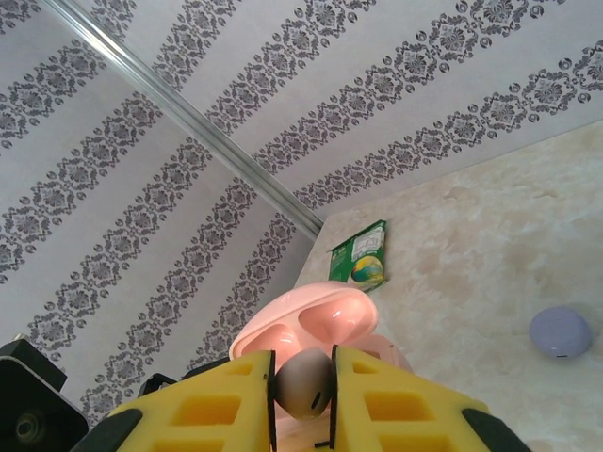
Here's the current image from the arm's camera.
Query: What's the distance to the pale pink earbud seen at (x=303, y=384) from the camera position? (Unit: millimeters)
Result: Approximately 85 mm.
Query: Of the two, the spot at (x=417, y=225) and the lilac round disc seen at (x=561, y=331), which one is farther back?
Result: The spot at (x=417, y=225).
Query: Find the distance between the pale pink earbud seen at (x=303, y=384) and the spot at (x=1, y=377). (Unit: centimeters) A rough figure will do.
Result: Approximately 8 cm.
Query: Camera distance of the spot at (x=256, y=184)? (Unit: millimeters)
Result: Approximately 881 mm.
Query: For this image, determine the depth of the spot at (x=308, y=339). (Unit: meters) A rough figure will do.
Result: Approximately 0.11 m.
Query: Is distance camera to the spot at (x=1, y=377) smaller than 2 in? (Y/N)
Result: N.
